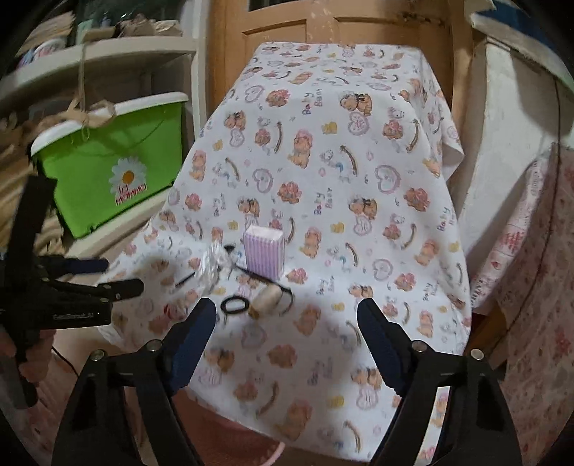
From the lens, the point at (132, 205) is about 0.472 m away.
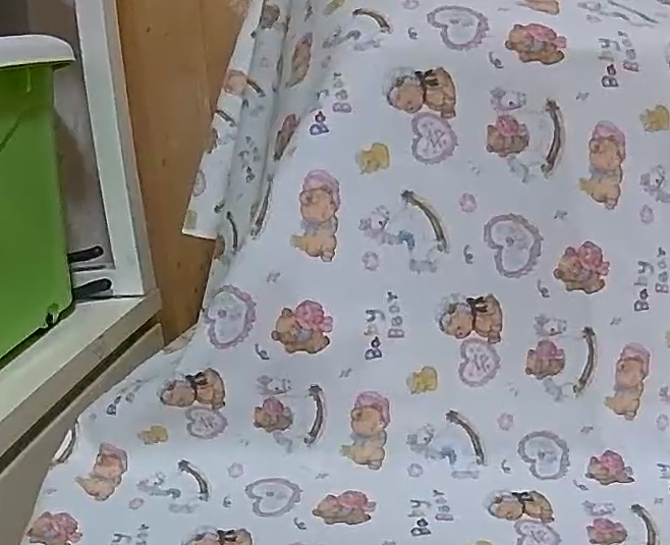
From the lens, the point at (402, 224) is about 0.345 m away.
